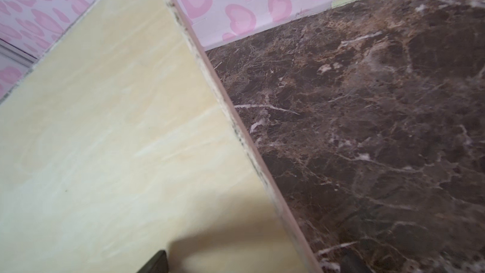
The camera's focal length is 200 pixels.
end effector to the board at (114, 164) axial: 0.017 m
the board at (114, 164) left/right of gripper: left
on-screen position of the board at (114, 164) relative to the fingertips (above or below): above
